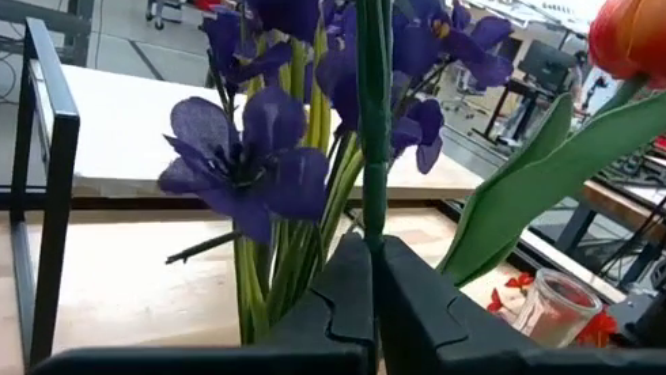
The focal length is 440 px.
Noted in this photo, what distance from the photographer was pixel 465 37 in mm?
132

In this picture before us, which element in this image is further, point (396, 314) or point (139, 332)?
point (139, 332)

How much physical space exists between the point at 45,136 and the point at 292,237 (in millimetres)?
190

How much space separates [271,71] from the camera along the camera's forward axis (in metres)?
0.127

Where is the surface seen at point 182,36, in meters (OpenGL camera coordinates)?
(-1.847, 1.866, -5.396)

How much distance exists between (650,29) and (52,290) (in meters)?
0.288

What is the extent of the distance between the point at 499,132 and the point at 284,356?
6196 mm

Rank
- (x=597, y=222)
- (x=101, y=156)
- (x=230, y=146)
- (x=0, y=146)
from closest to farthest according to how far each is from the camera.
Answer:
(x=230, y=146)
(x=101, y=156)
(x=597, y=222)
(x=0, y=146)

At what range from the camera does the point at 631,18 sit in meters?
0.111

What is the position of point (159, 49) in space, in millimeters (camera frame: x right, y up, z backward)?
(-1782, 1420, -4512)

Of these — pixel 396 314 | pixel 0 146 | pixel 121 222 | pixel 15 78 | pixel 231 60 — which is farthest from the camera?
pixel 15 78

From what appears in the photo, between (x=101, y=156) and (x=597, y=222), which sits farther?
(x=597, y=222)

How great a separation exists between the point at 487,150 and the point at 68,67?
541.0cm

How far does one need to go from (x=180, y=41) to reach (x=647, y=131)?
5.580m

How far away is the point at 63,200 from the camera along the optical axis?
22.2 centimetres

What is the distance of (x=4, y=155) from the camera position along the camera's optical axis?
2.022 metres

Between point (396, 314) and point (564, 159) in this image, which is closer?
point (396, 314)

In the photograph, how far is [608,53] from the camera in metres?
0.118

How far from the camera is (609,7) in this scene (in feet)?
0.390

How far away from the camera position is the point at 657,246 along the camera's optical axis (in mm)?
1327

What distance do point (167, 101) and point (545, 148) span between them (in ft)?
1.026

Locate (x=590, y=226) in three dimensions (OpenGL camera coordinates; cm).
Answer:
(94.5, -14.2, -159.7)

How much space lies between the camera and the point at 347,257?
9.2 centimetres
